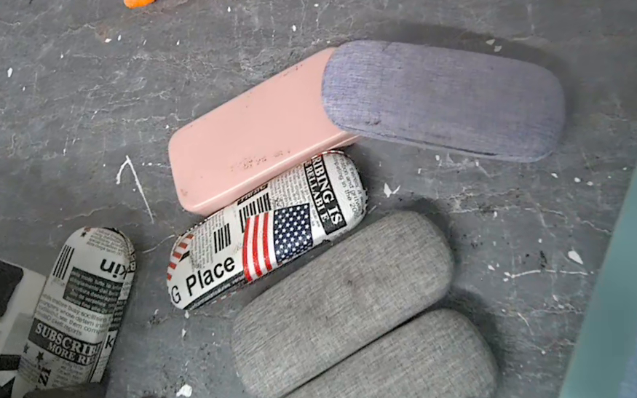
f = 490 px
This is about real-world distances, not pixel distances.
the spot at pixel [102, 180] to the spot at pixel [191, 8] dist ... 17.2 centimetres
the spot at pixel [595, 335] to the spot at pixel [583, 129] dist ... 21.3 centimetres
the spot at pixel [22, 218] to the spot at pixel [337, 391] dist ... 34.8 centimetres
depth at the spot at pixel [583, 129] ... 32.4 centimetres
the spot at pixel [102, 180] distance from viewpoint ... 45.0 centimetres
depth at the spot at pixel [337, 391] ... 31.1 centimetres
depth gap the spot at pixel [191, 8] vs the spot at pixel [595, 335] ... 30.5 centimetres
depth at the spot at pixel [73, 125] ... 47.6 centimetres
